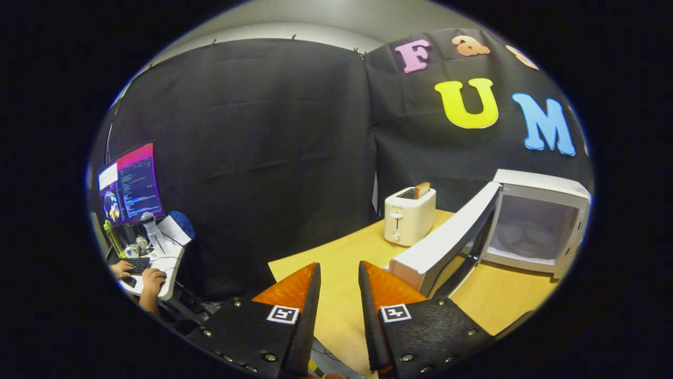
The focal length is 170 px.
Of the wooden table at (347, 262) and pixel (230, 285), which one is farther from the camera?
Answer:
Pixel (230, 285) is the more distant one.
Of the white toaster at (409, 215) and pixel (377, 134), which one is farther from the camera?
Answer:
Pixel (377, 134) is the more distant one.
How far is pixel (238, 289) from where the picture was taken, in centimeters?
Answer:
It's roughly 71.0 cm from the lens.
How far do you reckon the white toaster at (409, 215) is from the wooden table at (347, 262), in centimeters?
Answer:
About 23.7 cm, straight-line.
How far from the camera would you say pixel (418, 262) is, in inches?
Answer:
The camera is 4.3 in from pixel (418, 262).
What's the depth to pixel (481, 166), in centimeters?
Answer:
Close to 59.4 cm.
